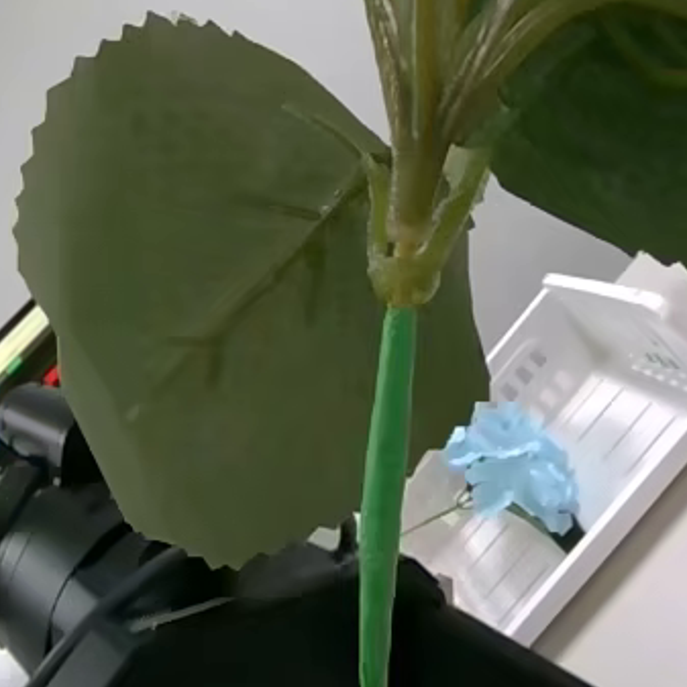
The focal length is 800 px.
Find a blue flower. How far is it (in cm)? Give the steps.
Location: (514, 469)
Edge pixels: (474, 506), (555, 442)
Apparent size = sqrt((555 - 474)**2 + (506 - 442)**2) = 103 px
Physical size ~ 9.6 cm
Depth = focal length * physical size / apparent size = 800 * 9.6 / 103 = 74.6 cm
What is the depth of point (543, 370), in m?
0.898
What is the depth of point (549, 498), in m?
0.731
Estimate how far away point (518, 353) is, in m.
0.894
